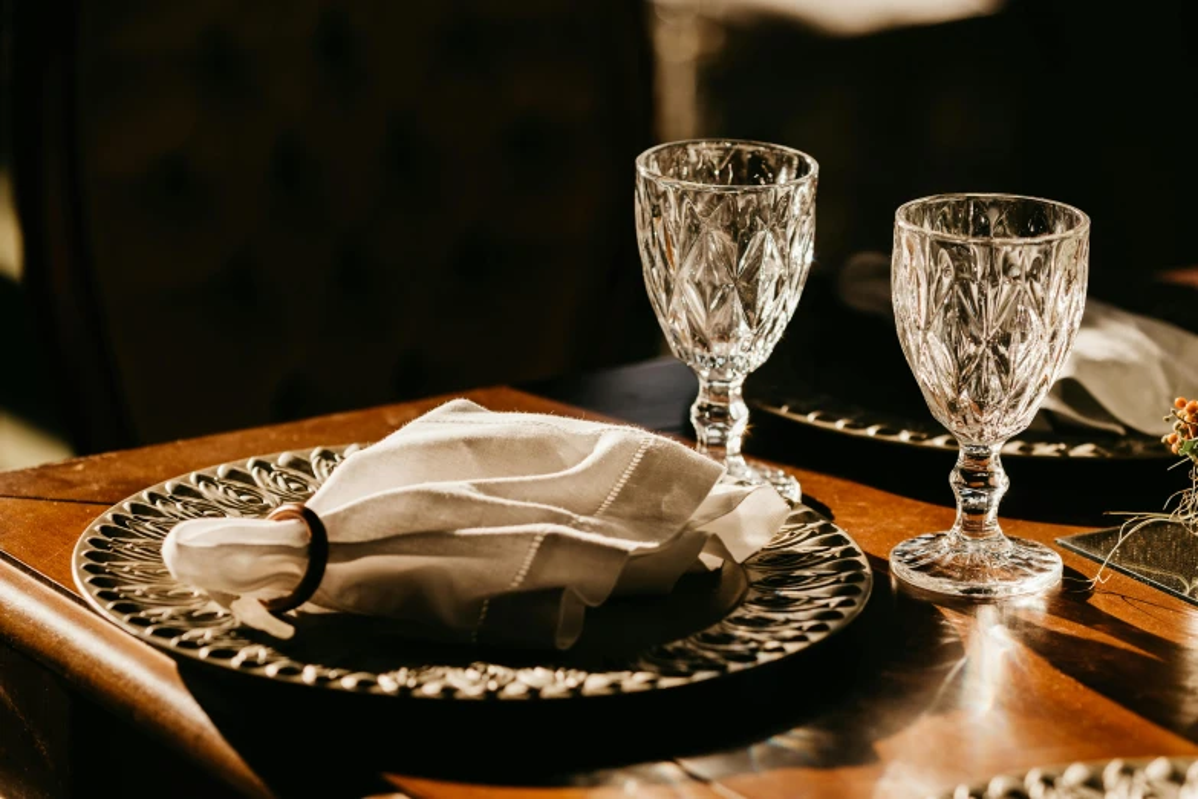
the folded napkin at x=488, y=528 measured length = 25.0 centimetres
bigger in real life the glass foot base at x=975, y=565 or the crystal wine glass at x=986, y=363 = The crystal wine glass
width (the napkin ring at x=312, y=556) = 4.0 centimetres
